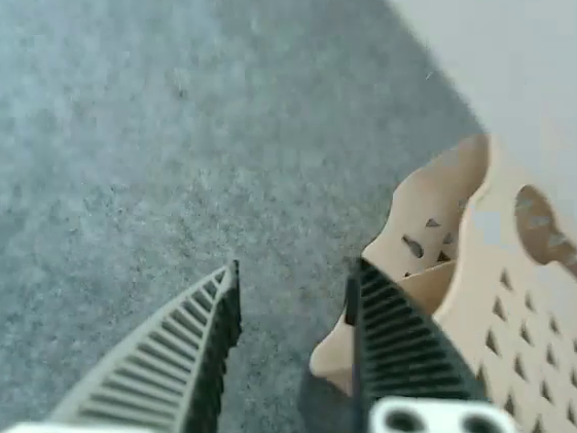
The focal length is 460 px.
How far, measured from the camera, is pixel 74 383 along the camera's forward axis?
0.559ft

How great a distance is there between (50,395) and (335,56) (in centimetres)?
26.1

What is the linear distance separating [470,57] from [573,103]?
3.34 inches

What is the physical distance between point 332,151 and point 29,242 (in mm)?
168

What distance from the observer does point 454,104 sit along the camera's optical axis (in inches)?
14.29

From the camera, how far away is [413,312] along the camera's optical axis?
0.107m

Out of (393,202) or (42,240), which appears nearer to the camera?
(42,240)

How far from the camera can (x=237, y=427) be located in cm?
18.9

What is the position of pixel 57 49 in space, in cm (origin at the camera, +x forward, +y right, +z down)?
(21.9, -10.8, -7.8)

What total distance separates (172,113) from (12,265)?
103mm

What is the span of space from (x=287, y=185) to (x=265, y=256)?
0.149ft

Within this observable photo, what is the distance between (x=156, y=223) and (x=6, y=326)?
68mm

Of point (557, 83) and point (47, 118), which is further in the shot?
point (557, 83)

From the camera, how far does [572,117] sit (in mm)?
338

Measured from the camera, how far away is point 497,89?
1.204ft

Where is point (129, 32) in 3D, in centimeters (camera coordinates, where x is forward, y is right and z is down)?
(24.5, -8.3, -9.6)

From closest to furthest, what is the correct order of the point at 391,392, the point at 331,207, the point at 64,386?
the point at 391,392 → the point at 64,386 → the point at 331,207

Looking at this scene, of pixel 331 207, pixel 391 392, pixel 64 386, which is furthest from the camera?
pixel 331 207

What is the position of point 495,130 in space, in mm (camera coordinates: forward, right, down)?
(379, 169, -71)

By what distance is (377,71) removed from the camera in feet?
1.106

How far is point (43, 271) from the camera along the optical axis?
179 mm

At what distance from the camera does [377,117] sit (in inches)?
12.35

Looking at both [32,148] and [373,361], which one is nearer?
[373,361]
